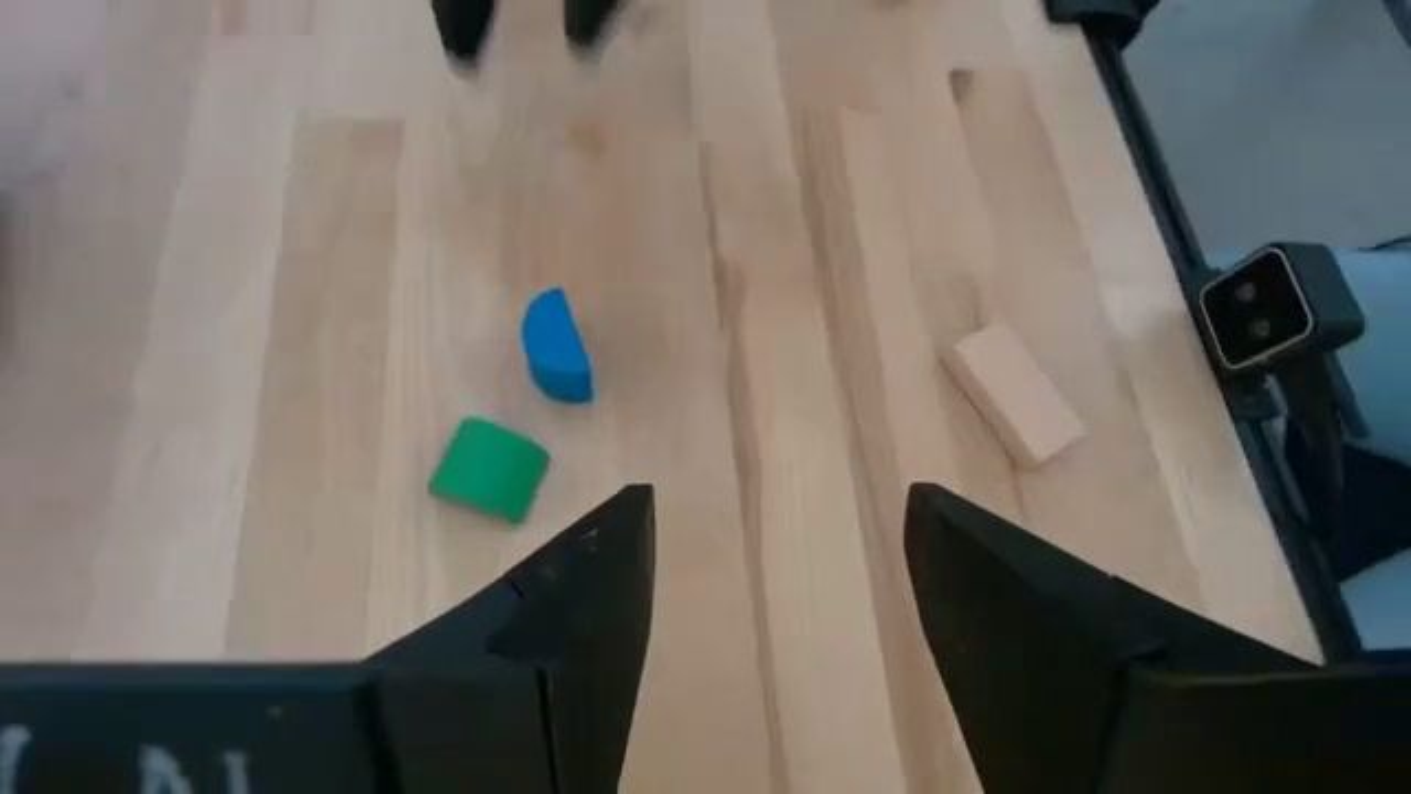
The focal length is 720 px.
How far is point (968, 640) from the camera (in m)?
0.085
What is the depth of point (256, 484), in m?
0.265
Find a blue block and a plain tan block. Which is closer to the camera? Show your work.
Blue block: pixel (561, 367), depth ≈ 26.5 cm
Plain tan block: pixel (1006, 384), depth ≈ 29.9 cm
Comparison: 26.5 < 29.9
Closer: blue block
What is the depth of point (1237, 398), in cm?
32.3
